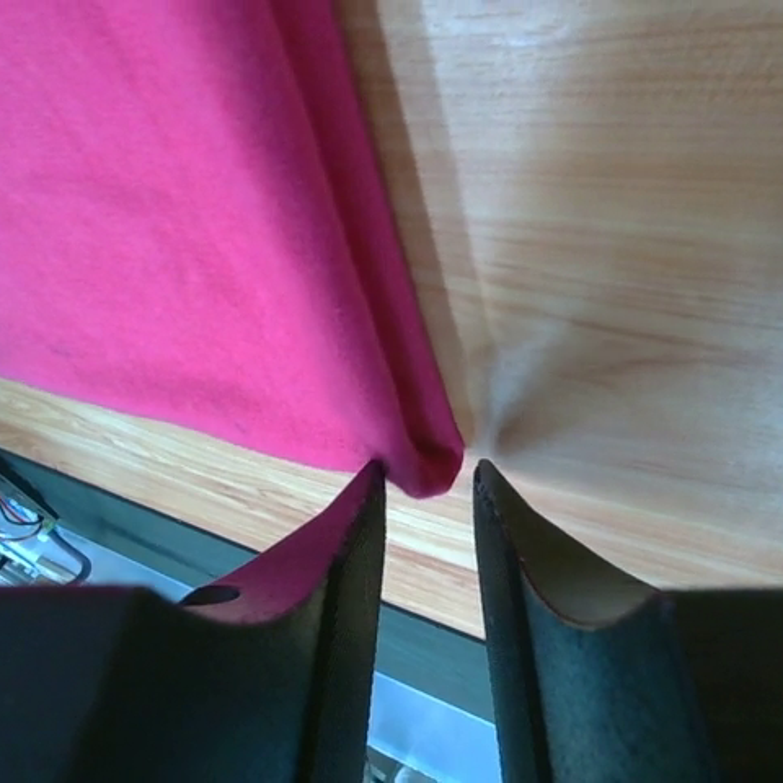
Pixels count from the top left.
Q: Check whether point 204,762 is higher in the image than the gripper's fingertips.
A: no
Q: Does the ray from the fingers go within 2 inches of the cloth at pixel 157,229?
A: no
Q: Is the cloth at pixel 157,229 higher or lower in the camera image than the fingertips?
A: higher
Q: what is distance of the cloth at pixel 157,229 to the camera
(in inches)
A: 5.0 inches
